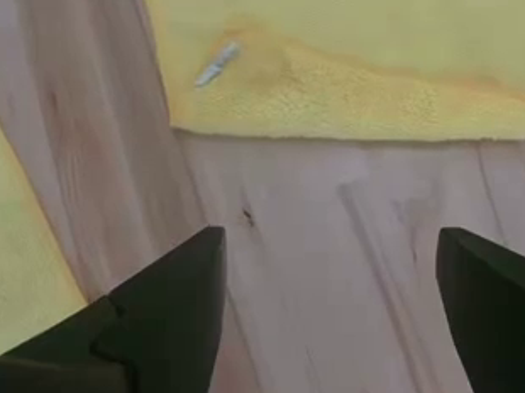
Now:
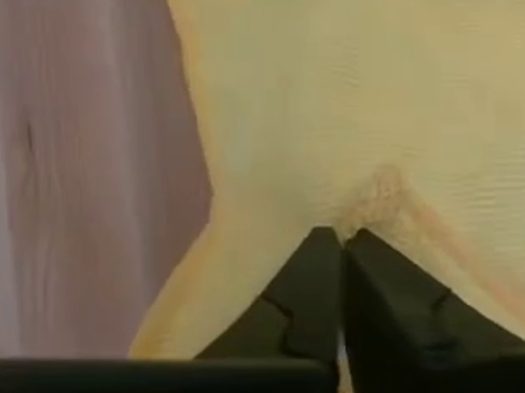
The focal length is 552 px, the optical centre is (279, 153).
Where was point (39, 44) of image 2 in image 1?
[53, 49]
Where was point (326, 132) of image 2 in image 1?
[212, 66]
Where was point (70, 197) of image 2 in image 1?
[81, 125]
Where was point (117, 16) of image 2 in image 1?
[94, 27]
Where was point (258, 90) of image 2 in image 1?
[174, 51]
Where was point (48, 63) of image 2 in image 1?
[59, 58]
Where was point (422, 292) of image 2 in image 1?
on the gripper
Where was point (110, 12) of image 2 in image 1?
[90, 26]
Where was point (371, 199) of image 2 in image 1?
[240, 95]
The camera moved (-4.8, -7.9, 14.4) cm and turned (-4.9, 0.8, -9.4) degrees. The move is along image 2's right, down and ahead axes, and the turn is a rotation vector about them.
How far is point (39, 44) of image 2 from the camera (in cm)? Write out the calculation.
Match in image 1: (53, 49)
Lens distortion: small
Without the rotation = (53, 49) rotated by (4.9, -0.8, 9.4) degrees = (63, -39)
Disparity in y = -39 - 44 = -83 px
Pixels from centre = -39 - 153 = -192 px
Depth = (focal length × move down - pixels from centre × move ahead) / disparity = (552 × (-7.9) - (-192) × 14.4) / (-83) = (-4360.8 - (-2764.8)) / (-83) = -1596 / (-83) = 19.2 cm
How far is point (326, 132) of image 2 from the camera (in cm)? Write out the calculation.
Match in image 1: (212, 66)
Lens distortion: small
Without the rotation = (212, 66) rotated by (4.9, -0.8, 9.4) degrees = (222, 6)
Disparity in y = 6 - 132 = -126 px
Pixels from centre = 6 - 153 = -147 px
Depth = (focal length × move down - pixels from centre × move ahead) / disparity = (552 × (-7.9) - (-147) × 14.4) / (-126) = (-4360.8 - (-2116.8)) / (-126) = -2244 / (-126) = 17.8 cm
